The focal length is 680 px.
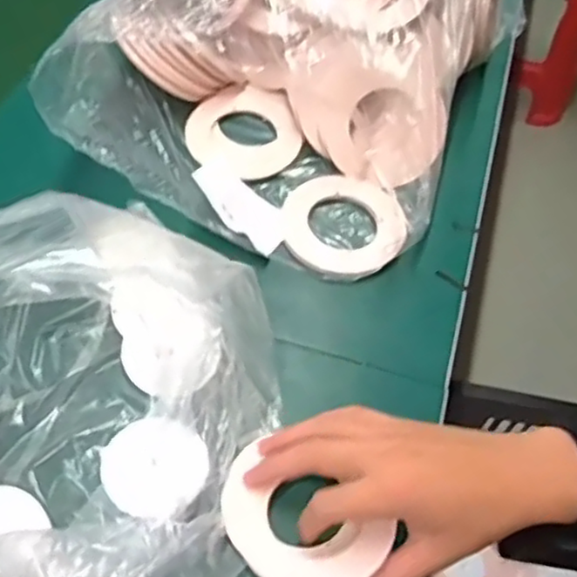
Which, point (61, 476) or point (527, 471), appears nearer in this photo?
point (527, 471)

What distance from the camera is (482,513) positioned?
15.04 inches

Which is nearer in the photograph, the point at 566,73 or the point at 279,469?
the point at 279,469

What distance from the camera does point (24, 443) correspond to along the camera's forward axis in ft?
1.472

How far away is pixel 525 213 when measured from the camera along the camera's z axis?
217.6 centimetres

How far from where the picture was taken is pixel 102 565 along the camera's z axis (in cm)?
34.7

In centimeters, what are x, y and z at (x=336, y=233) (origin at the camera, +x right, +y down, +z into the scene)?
(4.0, -4.5, 57.6)

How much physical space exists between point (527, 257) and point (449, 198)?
179.6cm

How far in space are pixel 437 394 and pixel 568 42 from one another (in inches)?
59.97

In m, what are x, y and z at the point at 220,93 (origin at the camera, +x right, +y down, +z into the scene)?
(-0.063, -0.177, 0.643)

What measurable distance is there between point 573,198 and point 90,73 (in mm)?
1854

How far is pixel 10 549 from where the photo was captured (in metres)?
0.327

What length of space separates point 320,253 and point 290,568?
253 millimetres

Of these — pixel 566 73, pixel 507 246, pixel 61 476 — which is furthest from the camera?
pixel 507 246

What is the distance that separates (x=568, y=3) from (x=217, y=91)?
51.80 inches

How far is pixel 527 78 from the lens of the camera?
5.778 feet

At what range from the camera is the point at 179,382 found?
46.1 cm

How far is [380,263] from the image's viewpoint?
1.766ft

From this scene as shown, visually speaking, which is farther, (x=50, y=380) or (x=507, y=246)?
(x=507, y=246)

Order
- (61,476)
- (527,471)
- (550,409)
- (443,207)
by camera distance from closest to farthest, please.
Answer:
(527,471) < (61,476) < (443,207) < (550,409)

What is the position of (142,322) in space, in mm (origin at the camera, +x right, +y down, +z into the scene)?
(-104, 25, 481)

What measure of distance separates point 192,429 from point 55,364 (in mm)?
113

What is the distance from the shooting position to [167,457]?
437 mm
